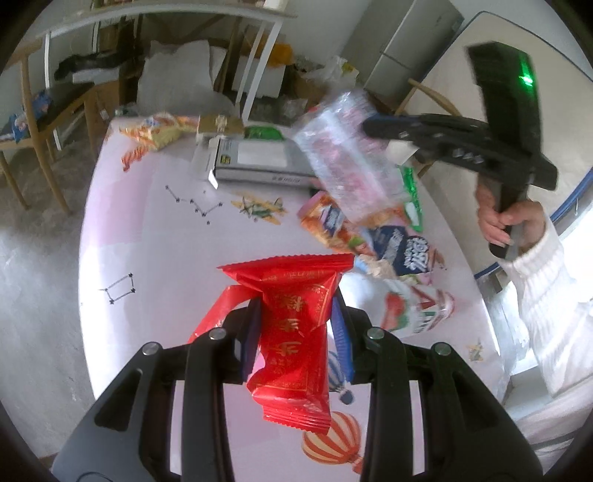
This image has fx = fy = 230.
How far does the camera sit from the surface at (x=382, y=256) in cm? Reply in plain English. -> I'd estimate 29.1cm.
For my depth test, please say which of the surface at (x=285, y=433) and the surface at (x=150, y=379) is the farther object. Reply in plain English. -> The surface at (x=285, y=433) is the more distant one.
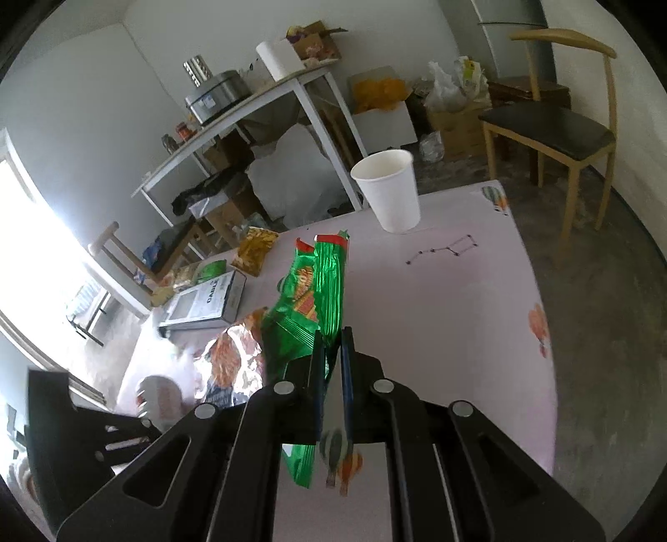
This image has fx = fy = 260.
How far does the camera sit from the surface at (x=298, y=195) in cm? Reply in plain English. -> I'd estimate 144.3cm.
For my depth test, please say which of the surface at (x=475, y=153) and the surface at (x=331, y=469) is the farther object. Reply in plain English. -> The surface at (x=475, y=153) is the more distant one.
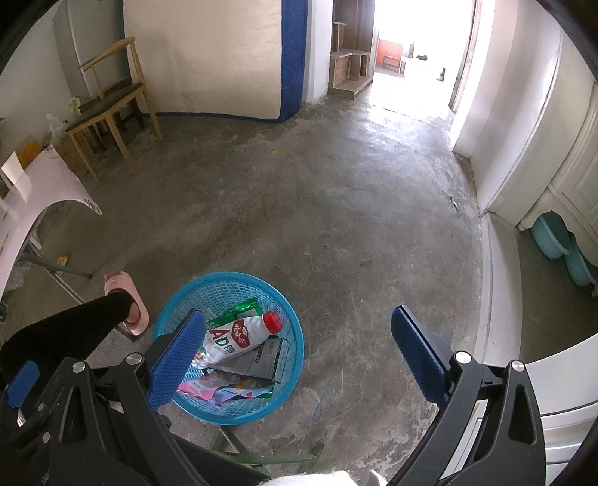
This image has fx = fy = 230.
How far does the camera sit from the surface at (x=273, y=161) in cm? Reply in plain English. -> I'd estimate 88.1cm.
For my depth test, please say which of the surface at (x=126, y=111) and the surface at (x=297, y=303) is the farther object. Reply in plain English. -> The surface at (x=126, y=111) is the more distant one.
